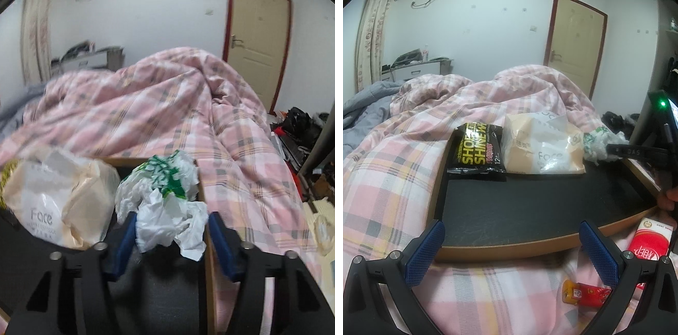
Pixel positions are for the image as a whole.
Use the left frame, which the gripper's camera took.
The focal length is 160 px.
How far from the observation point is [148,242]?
0.306ft

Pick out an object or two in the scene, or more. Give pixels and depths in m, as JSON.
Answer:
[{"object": "tray", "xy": [206, 260], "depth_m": 0.110}, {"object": "white-and-green plastic bag", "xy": [166, 206], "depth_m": 0.102}]

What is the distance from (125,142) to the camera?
30.0 centimetres

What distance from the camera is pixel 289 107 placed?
1461 millimetres

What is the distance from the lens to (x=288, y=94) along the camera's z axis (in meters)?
1.43

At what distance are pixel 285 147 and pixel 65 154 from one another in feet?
4.36

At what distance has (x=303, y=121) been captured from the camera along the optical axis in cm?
76.3

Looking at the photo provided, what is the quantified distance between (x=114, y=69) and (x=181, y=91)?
1608 mm

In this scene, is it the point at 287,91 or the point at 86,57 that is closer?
the point at 86,57

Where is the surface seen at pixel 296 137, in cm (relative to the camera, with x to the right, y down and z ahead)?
(92.0, -23.2, 84.8)

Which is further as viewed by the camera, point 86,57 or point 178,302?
point 86,57

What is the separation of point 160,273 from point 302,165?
3.816 feet

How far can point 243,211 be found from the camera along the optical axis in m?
0.15

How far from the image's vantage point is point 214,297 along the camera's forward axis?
7.8cm

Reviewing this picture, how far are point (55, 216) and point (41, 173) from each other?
1.89 inches

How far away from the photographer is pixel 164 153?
274 millimetres

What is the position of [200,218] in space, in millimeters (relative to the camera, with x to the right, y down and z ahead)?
(21, 33, 97)
